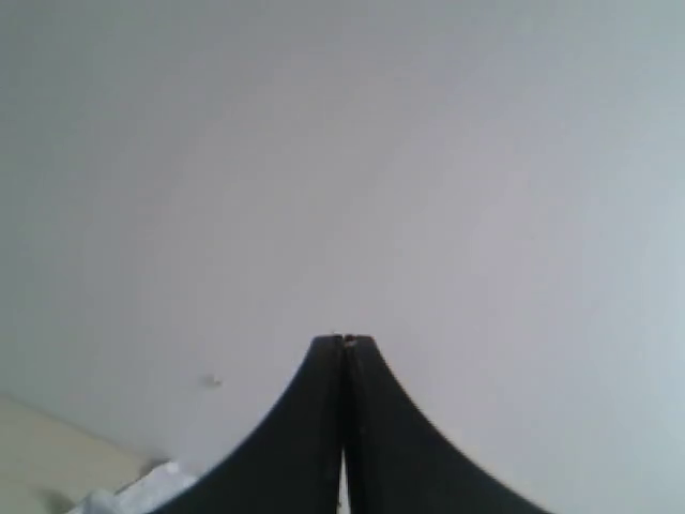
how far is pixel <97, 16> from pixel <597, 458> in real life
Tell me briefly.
My estimate is 85.8 cm.
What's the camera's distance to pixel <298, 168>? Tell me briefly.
Approximately 62.4 cm.
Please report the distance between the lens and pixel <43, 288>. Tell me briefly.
Depth: 60.8 cm.
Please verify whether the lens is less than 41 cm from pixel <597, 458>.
no
